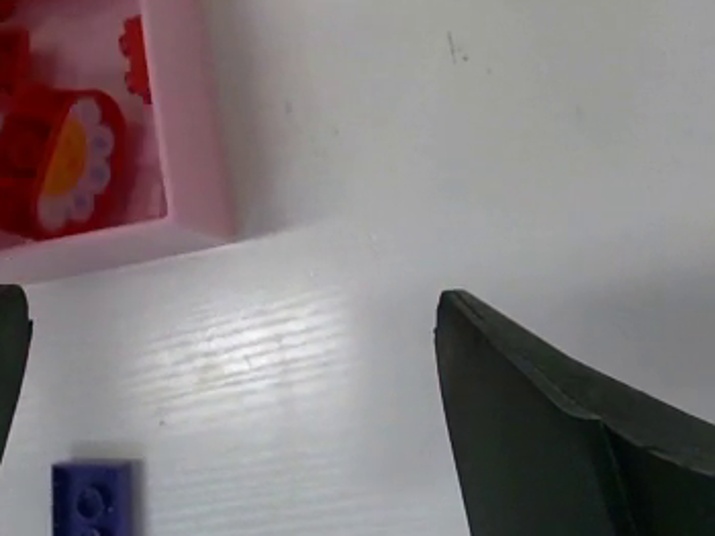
[request] The point at (442, 342) and the table near (568, 27): which one is nearer to the camera? Reply in plain English.
[reply] I'd say the point at (442, 342).
[request] How far off is the wide pink bin near (180, 27) from whoever took this picture? I need it in inches. Reply in plain English.
[reply] Looks like 11.8 in.
[request] Compute the depth of the point at (307, 72) in camera coordinates. I need it in inches. Reply in plain English.
[reply] Estimated at 12.9 in.
[request] Give the depth of the point at (677, 322) relative to the camera. I need it in inches. Reply in plain English.
[reply] 11.9 in, roughly.
[request] For the log: distance between the table near (568, 27) and the wide pink bin near (180, 27)? I need it in inches. Reply in plain English.
[reply] About 5.9 in apart.
[request] Estimate how far from the lens the point at (317, 174) is. I need it in inches. Reply in plain English.
[reply] It's roughly 12.8 in from the lens.
[request] What's the depth to the point at (622, 230)? I need it in inches. Reply in plain English.
[reply] That's 12.0 in.
[request] 5 in: is the point at (127, 183) farther than that from the camera? Answer yes or no.
[reply] Yes
